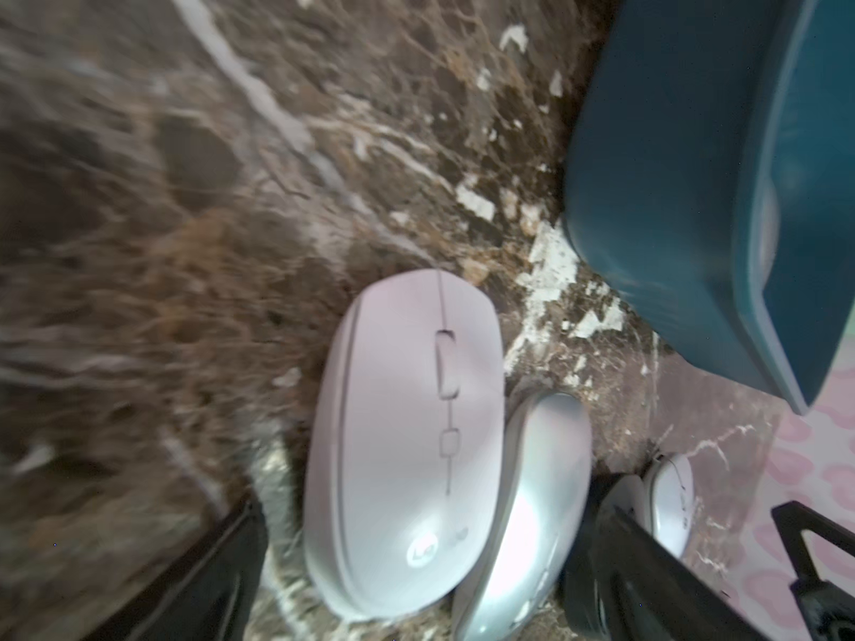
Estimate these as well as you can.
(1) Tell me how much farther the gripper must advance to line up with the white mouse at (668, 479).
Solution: 11.1 cm
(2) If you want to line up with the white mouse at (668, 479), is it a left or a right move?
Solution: Right
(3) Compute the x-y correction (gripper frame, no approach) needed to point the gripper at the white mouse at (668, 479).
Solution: Right: 16.6 cm, then down: 11.5 cm
